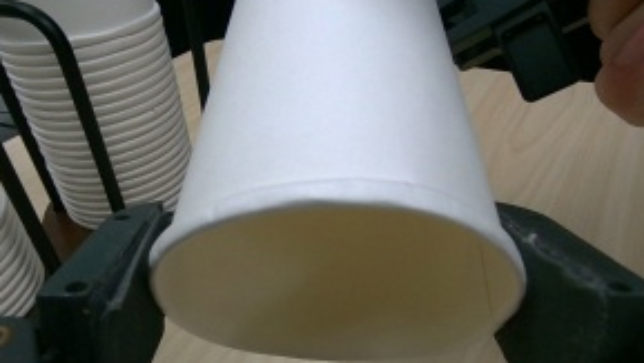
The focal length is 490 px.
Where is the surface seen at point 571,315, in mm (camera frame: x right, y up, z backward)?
(35, -19, -69)

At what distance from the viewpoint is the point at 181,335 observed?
0.201m

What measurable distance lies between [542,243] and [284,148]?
0.143 feet

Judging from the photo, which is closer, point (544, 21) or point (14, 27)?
point (544, 21)

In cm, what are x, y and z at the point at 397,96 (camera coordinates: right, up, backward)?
(1.1, 1.2, -7.3)

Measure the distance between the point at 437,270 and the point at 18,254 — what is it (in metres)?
0.190

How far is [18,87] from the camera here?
0.204m

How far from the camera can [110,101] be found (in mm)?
207

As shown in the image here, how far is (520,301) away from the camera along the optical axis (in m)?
0.078

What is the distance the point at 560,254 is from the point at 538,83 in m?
0.108

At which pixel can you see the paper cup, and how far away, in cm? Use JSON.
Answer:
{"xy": [333, 154], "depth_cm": 6.2}

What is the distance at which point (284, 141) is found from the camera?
65 mm

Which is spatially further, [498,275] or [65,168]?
[65,168]

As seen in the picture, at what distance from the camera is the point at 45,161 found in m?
0.235

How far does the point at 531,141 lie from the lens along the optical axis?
328mm

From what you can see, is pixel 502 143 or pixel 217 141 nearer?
pixel 217 141

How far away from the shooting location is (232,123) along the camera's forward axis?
0.073m

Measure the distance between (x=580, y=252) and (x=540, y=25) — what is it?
0.111m
